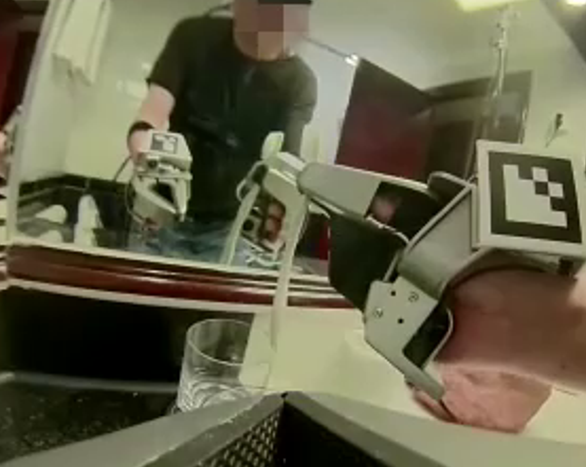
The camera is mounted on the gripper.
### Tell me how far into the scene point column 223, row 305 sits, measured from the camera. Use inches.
11.8

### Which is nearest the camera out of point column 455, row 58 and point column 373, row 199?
point column 373, row 199

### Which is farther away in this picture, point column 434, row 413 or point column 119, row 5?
point column 119, row 5

